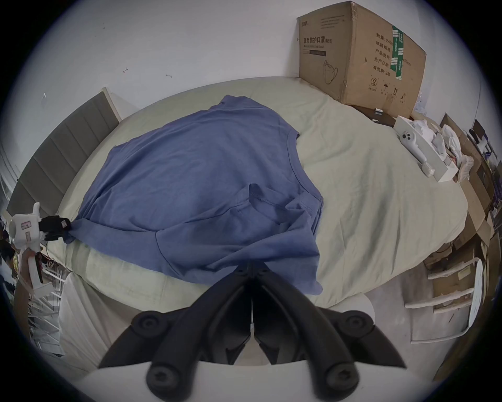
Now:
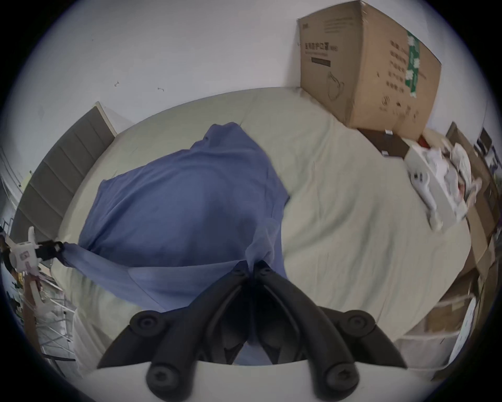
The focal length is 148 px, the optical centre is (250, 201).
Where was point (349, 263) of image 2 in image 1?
[359, 178]
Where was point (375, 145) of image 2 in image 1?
[366, 115]
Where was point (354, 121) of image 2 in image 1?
[347, 98]
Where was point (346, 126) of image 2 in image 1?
[341, 103]
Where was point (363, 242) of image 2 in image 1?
[366, 166]
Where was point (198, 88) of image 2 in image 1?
[204, 76]
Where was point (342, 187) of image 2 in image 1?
[341, 133]
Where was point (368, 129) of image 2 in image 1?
[360, 106]
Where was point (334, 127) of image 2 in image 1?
[330, 102]
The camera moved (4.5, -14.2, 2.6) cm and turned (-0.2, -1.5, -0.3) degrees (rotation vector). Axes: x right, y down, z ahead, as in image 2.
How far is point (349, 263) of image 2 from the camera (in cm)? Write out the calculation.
In image 1: (359, 178)
Lens distortion: too large to triangulate
Depth by eye ≈ 19.2 cm
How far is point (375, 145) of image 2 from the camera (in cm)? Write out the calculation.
In image 1: (366, 115)
Lens distortion: too large to triangulate
Depth by eye ≈ 35.2 cm
